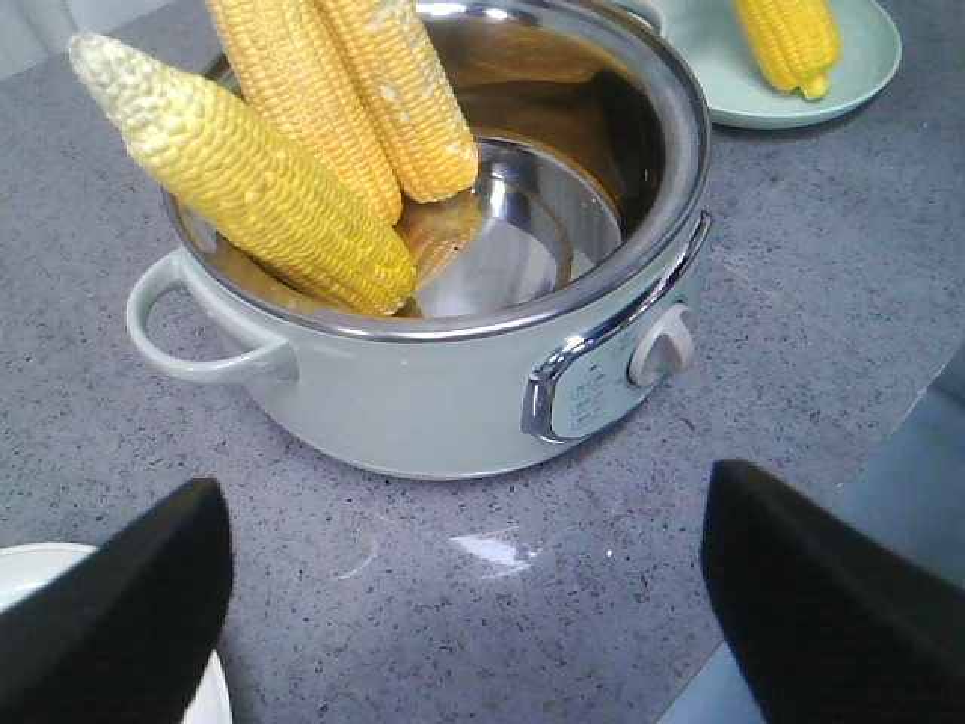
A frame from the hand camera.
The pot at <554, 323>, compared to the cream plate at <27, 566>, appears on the right side in the image.
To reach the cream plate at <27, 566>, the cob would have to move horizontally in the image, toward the left.
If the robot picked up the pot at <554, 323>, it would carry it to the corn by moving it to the left in the frame.
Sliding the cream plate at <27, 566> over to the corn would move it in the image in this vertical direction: up.
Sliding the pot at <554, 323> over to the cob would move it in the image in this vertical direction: up.
